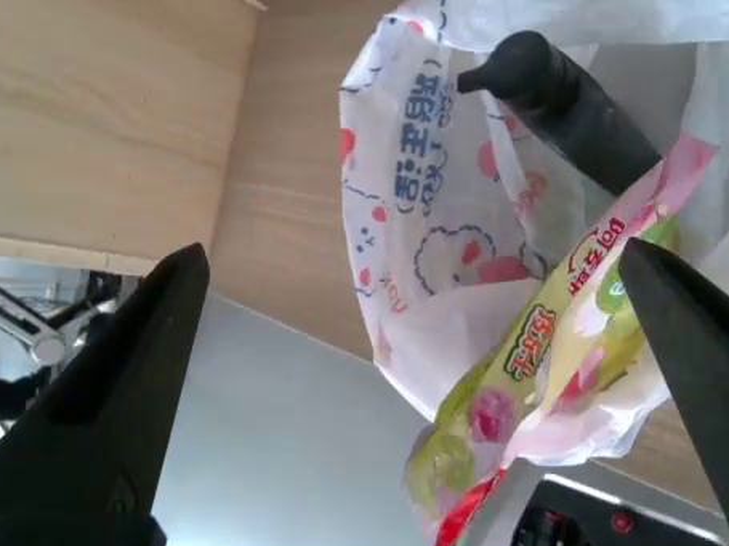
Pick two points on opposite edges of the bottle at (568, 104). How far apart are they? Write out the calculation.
Physical size ≈ 3.7 cm
Opposite edges: (543, 141), (589, 74)
Size in pixels = √((589 − 543)² + (141 − 74)²) = 81 px
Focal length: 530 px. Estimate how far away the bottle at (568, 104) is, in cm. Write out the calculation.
Distance from the camera = focal length × physical size / size in pixels = 530 × 3.7 / 81 = 24.2 cm
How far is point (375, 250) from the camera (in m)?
0.375
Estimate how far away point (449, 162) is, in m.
0.396
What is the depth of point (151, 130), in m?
0.536
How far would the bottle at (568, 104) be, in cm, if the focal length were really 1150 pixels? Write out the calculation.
Distance from the camera = focal length × physical size / size in pixels = 1150 × 3.7 / 81 = 52.5 cm
